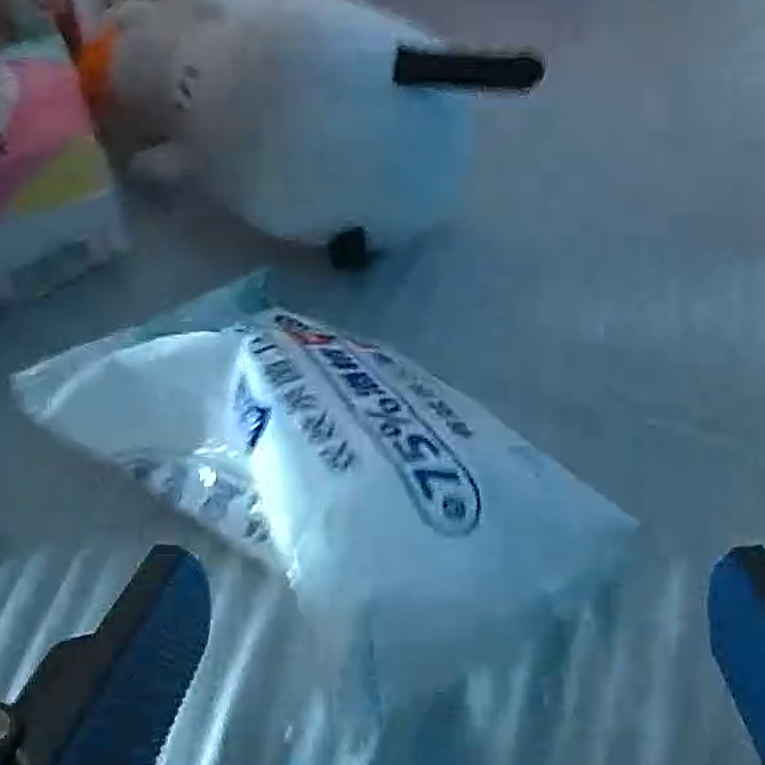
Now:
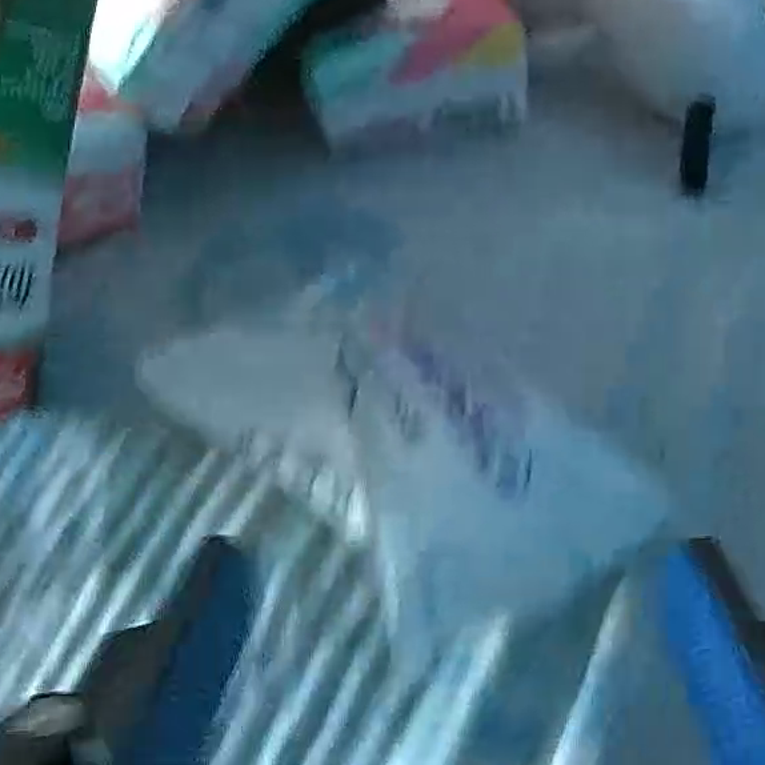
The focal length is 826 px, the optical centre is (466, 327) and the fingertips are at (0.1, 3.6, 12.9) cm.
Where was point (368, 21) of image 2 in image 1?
out of view
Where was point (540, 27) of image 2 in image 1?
[137, 136]
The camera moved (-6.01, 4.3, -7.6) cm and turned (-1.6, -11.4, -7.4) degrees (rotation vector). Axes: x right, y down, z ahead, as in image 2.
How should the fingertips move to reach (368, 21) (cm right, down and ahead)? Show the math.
Match in image 1: out of view, so can't triangulate
Estimated depth ≈ 26.3 cm
Right of the camera ≈ -3.3 cm
Down from the camera ≈ -10.3 cm
Offset = (right, down, depth) - fingertips = (-3.3, -10.3, 26.3) - (0.1, 3.6, 12.9) = (-3.4, -13.9, 13.4) cm
Would the fingertips close on that exact spot? no
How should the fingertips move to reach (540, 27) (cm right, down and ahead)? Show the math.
Match in image 1: (137, 136)
Lens distortion: too large to triangulate
Estimated depth ≈ 30.6 cm
Right of the camera ≈ 2.9 cm
Down from the camera ≈ -11.7 cm
Offset = (right, down, depth) - fingertips = (2.9, -11.7, 30.6) - (0.1, 3.6, 12.9) = (2.8, -15.3, 17.7) cm
Would the fingertips close on that exact spot? no
